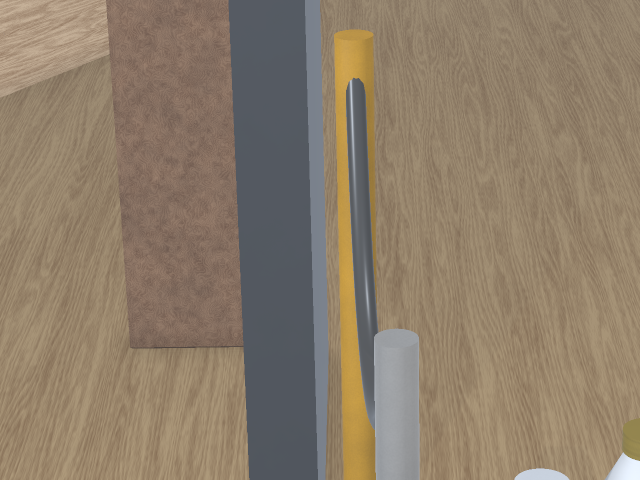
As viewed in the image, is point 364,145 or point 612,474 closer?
point 364,145

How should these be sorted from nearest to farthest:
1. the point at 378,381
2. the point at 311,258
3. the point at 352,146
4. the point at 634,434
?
the point at 378,381 < the point at 352,146 < the point at 634,434 < the point at 311,258

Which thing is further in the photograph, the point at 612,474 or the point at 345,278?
the point at 612,474

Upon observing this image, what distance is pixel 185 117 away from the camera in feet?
9.596

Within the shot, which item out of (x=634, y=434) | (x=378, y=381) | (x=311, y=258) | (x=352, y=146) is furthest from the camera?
(x=311, y=258)

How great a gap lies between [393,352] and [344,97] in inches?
9.92

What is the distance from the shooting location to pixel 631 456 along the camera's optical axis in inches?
41.96

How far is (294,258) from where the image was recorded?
2142 millimetres

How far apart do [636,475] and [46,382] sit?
79.24 inches

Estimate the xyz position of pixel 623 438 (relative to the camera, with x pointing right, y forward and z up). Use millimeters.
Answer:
(176, 1071, -115)

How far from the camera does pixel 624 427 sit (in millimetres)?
1074

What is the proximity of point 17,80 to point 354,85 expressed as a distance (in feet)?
11.892

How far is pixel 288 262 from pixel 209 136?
827 mm

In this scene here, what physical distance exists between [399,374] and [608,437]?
7.067 feet

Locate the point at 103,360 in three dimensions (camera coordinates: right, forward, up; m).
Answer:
(-0.358, 3.047, -0.199)

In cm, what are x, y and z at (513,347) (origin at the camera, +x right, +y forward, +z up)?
(32.1, 305.5, -17.8)

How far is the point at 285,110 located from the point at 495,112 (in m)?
2.163

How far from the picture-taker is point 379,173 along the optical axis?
383.7 cm

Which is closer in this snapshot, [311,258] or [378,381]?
[378,381]

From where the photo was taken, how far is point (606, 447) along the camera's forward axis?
2734mm

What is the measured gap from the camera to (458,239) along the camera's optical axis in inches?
137.56

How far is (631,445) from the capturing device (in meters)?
1.063

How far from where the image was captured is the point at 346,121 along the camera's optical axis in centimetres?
88.5
